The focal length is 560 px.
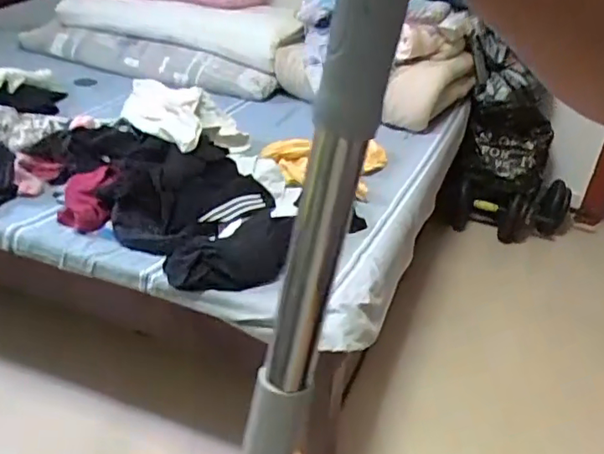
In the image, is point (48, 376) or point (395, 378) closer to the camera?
point (48, 376)

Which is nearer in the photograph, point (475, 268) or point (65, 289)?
point (65, 289)

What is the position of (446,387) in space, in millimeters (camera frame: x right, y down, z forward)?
(543, 600, 2076)

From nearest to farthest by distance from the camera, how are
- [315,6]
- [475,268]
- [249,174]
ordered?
[249,174] < [315,6] < [475,268]

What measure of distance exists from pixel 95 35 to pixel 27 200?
80.1 cm

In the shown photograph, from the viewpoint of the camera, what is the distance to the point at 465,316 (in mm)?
2055

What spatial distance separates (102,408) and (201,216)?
547mm

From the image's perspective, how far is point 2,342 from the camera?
140.9 cm

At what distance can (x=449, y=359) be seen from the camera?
81.42 inches

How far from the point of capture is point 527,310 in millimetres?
2128

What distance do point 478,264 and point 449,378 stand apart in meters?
0.443

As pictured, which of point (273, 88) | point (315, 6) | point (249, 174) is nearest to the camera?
point (249, 174)

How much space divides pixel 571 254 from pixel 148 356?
159.8cm

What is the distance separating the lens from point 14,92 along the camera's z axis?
1.699 meters

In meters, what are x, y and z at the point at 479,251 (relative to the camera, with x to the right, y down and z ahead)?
(0.653, 0.089, 2.014)

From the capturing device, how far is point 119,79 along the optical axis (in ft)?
6.074

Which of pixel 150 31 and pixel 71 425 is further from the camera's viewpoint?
pixel 150 31

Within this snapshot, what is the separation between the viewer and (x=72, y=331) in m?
1.374

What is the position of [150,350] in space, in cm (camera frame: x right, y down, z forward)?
(-34.8, 28.7, 135.3)

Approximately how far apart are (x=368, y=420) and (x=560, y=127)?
1.209 metres

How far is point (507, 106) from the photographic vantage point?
1.817 m

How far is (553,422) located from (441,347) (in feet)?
1.962

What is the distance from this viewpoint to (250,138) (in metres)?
1.573
